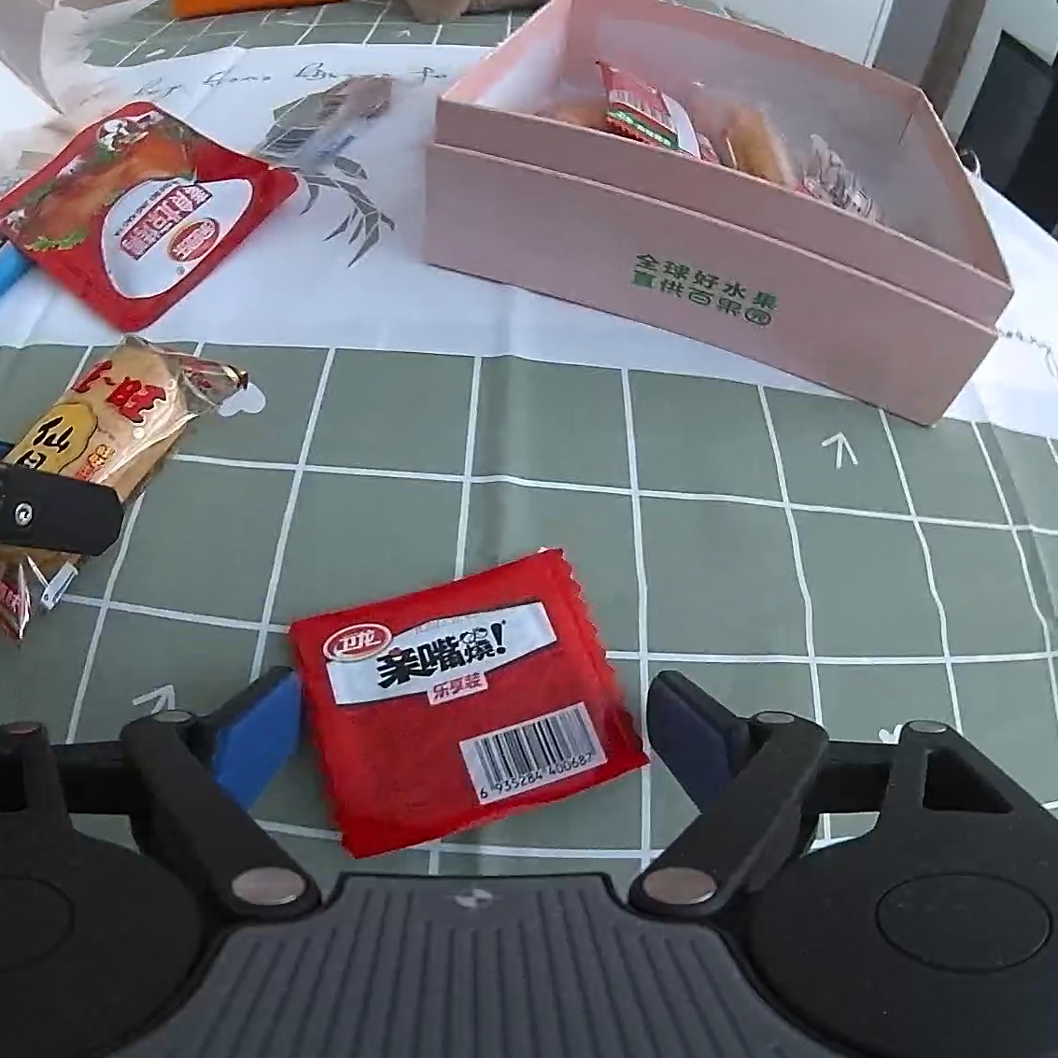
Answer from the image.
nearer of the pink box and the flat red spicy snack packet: The flat red spicy snack packet.
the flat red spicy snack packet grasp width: 7.0 centimeters.
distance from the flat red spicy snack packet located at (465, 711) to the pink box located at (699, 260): 15.1 centimeters.
